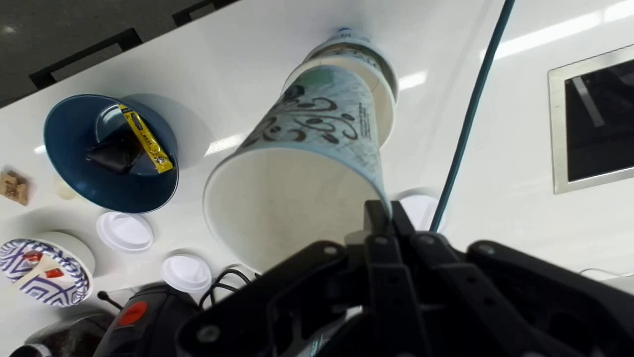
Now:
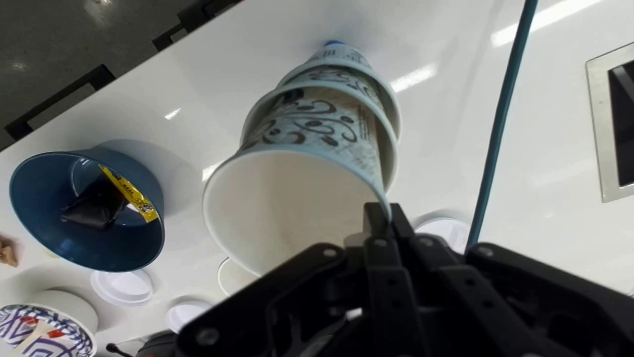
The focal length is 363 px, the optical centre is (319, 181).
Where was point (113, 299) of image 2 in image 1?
[113, 245]
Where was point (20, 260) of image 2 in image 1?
[30, 199]
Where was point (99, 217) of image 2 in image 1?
[119, 161]
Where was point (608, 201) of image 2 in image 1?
[559, 193]
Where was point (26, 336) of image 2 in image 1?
[25, 273]
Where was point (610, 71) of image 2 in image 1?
[567, 80]
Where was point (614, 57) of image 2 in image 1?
[571, 69]
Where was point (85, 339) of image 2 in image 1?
[84, 279]
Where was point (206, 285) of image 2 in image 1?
[202, 240]
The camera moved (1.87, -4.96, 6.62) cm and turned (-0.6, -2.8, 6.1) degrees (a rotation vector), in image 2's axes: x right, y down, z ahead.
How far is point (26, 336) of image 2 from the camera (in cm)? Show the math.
Same point in image 1: (25, 273)
Lens distortion: small
Corrected for the turn = (25, 273) rotated by (0.6, 2.8, -6.1) degrees = (65, 294)
Disparity in y = 294 - 336 = -42 px
Pixels from centre = 294 - 181 = 113 px
Depth = (focal length * move down - pixels from centre * move ahead) / disparity = (363 * (-4.96) - 113 * 6.62) / (-42) = (-1800.48 - 748.06) / (-42) = -2548.54 / (-42) = 60.7 cm
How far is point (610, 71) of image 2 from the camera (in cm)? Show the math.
Same point in image 1: (567, 80)
Lens distortion: small
Corrected for the turn = (567, 80) rotated by (0.6, 2.8, -6.1) degrees = (582, 44)
Disparity in x = 582 - 610 = -28 px
Pixels from centre = 582 - 319 = 263 px
Depth = (focal length * move right - pixels from centre * move ahead) / disparity = (363 * 1.87 - 263 * 6.62) / (-28) = (678.81 - 1741.06) / (-28) = -1062.25 / (-28) = 37.9 cm
